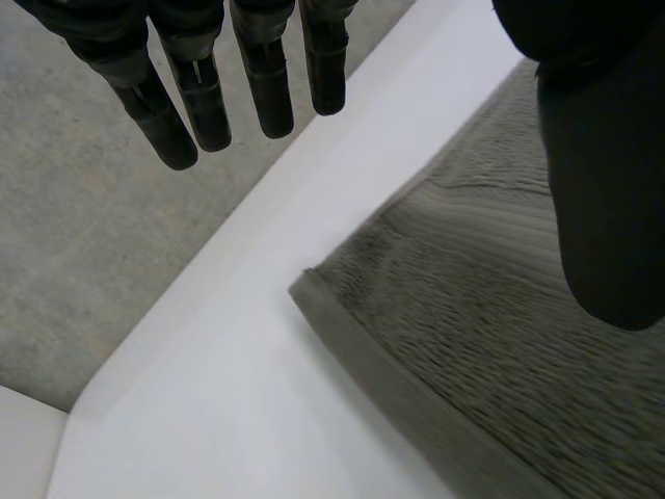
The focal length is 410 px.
the spot at pixel (400, 66) farther than the spot at pixel (395, 139) by: 118 mm
line length the spot at pixel (395, 139) to the spot at pixel (400, 66): 165 mm
nearest to cam (the spot at pixel (540, 198)|the spot at pixel (70, 88)): The spot at pixel (540, 198)
farther from camera (the spot at pixel (97, 452) vs the spot at pixel (62, 152)): The spot at pixel (62, 152)
